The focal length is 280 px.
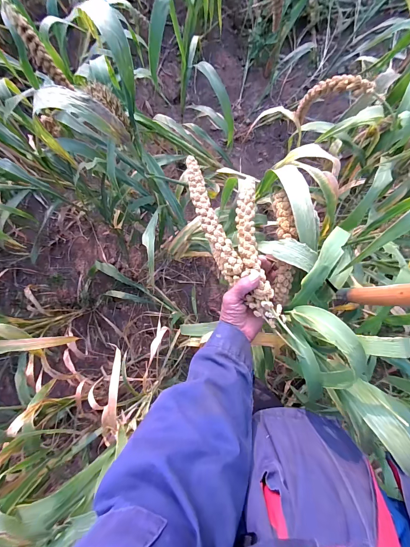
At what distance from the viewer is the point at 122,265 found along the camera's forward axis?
120.6cm

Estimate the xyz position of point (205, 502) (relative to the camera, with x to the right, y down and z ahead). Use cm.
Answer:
(0.0, 21.9, 25.8)

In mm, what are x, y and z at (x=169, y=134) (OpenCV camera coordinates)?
(-93, -357, 715)

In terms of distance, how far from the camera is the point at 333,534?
0.855 feet

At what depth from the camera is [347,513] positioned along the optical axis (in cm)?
28.1

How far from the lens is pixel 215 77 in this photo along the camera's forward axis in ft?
2.20

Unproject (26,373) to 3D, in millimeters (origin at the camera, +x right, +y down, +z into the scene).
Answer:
(-453, 254, 693)

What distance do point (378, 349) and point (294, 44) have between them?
146.6 centimetres

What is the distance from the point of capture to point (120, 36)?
1.273 ft

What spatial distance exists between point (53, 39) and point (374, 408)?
3.209 feet

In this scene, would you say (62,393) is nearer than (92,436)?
No

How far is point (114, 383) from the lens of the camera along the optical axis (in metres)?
0.47

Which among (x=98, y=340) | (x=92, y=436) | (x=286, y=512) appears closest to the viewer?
(x=286, y=512)

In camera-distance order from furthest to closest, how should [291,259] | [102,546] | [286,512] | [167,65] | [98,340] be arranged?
[167,65]
[98,340]
[291,259]
[286,512]
[102,546]

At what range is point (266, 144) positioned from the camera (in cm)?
126.7

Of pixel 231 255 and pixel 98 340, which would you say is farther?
pixel 98 340

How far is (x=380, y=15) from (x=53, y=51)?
138.2 cm

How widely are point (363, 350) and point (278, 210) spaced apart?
22.9 centimetres

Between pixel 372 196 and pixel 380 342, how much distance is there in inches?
12.63

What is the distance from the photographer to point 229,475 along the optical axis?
28.0cm

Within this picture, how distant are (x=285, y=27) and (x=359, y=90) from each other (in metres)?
1.02

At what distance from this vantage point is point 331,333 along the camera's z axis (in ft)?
1.03
